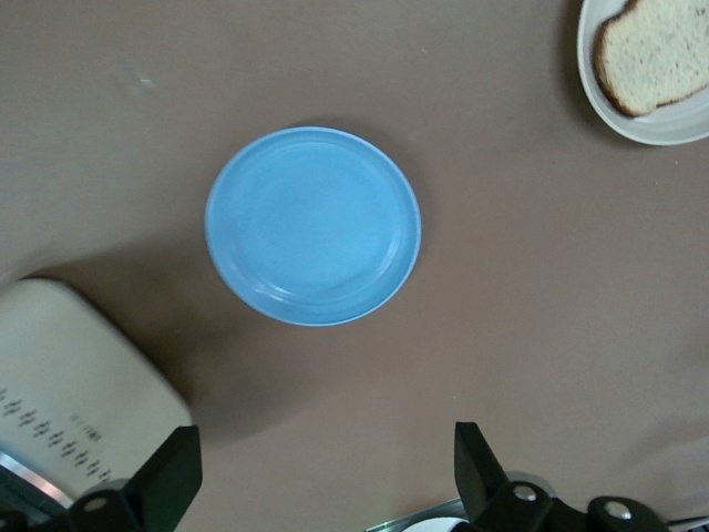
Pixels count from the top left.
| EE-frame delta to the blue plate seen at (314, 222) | 1.3 inches left / 3.4 inches up / 10.2 inches forward |
